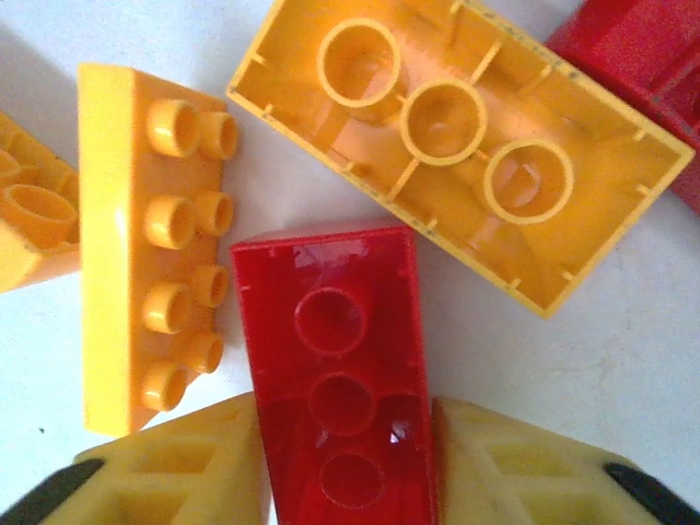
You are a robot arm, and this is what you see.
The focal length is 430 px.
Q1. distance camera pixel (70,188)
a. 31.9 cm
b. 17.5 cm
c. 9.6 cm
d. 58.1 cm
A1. c. 9.6 cm

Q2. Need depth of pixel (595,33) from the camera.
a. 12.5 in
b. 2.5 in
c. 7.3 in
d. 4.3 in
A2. b. 2.5 in

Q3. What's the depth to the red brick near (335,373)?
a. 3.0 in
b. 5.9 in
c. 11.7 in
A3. a. 3.0 in

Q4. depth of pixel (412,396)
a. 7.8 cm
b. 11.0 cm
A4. a. 7.8 cm

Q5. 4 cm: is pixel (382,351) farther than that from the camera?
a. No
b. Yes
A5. b. Yes

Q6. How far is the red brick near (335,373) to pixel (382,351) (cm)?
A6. 0.9 cm

